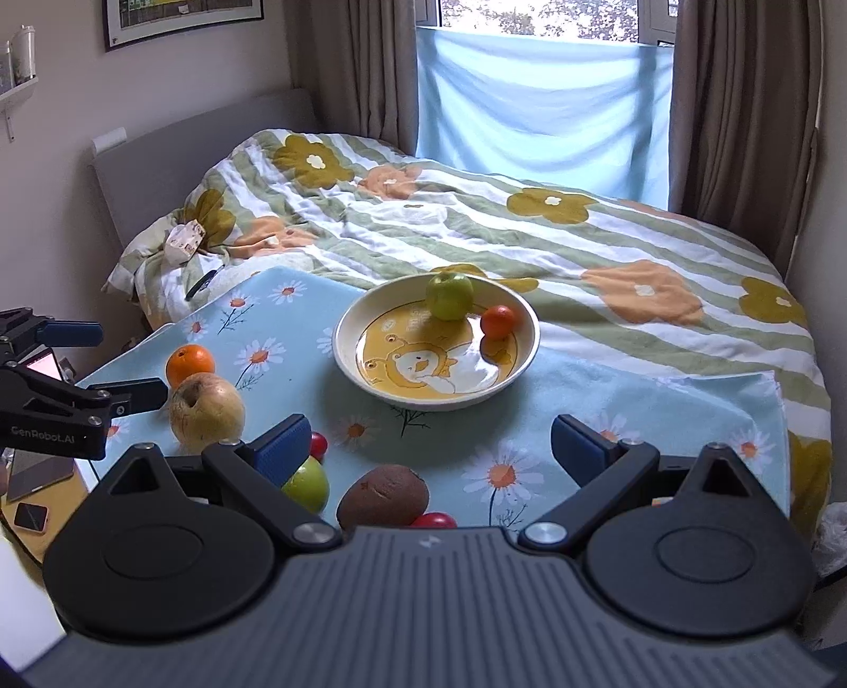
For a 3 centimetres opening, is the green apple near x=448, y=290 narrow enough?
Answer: No
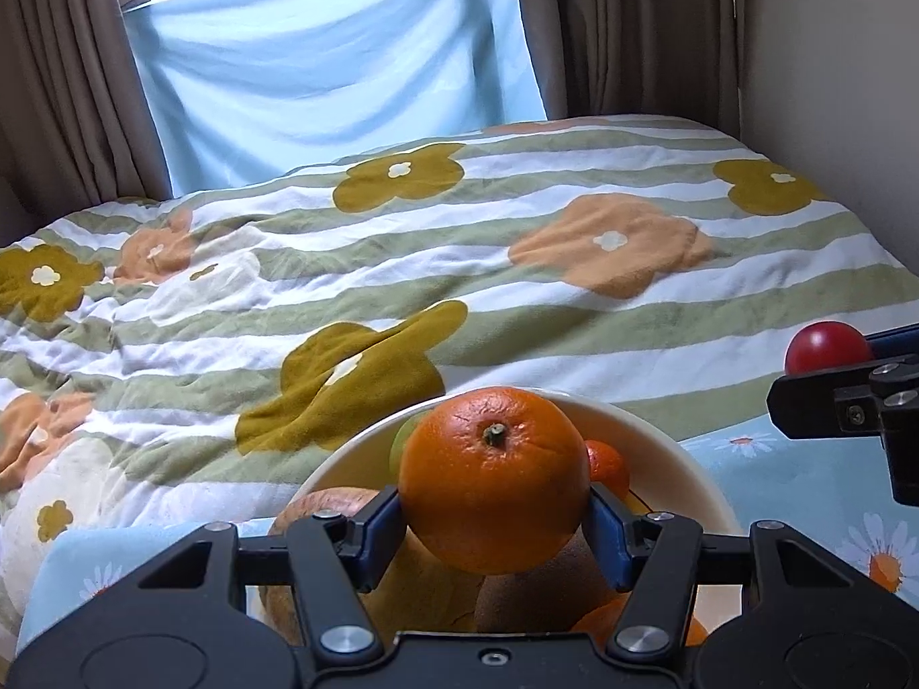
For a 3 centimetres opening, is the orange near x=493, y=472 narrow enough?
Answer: No
